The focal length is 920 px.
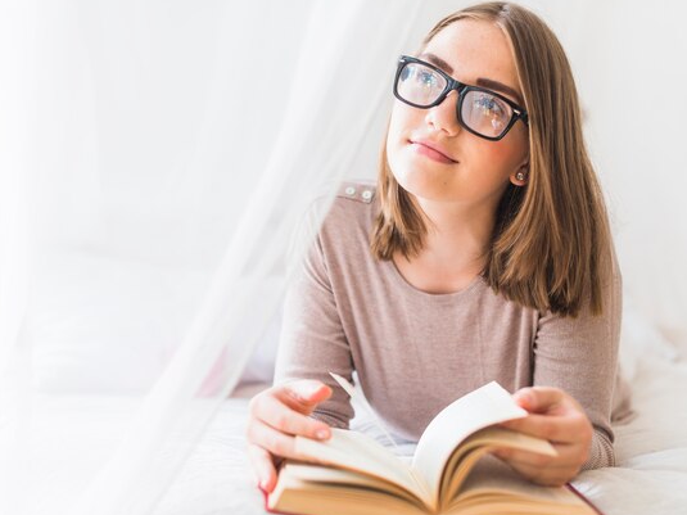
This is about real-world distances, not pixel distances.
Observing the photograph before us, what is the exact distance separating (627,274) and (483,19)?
1.19 meters

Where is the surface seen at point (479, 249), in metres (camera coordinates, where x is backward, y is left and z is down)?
(-1.29, -0.19, -0.01)

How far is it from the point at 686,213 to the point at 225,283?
1.57 m

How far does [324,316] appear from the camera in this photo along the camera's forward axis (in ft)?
4.21

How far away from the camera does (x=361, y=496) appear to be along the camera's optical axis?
84 cm

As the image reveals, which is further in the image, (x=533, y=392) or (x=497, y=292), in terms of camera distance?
(x=497, y=292)

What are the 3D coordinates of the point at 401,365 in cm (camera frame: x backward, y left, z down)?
(-130, -8, 15)

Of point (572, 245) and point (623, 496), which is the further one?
point (572, 245)

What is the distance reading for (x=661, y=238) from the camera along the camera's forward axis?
2.15 meters

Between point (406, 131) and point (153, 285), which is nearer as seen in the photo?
point (153, 285)

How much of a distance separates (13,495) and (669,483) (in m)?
0.76

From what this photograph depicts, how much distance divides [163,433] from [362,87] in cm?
35

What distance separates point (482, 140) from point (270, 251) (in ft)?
1.38

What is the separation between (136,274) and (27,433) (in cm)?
18

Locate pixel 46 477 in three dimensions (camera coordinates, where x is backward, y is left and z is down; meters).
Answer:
(-0.89, 0.29, 0.21)

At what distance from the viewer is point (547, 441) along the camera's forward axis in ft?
3.01

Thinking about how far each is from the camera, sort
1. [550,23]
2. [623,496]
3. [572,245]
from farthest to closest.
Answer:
[550,23] > [572,245] > [623,496]

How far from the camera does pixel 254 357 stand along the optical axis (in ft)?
5.22

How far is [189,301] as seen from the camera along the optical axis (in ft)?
2.78

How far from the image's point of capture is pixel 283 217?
0.82 metres

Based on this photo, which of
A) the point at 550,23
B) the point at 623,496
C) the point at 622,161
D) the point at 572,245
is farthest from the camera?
the point at 622,161

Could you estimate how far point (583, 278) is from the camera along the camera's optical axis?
1.23 m

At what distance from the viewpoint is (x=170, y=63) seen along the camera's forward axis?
0.90m
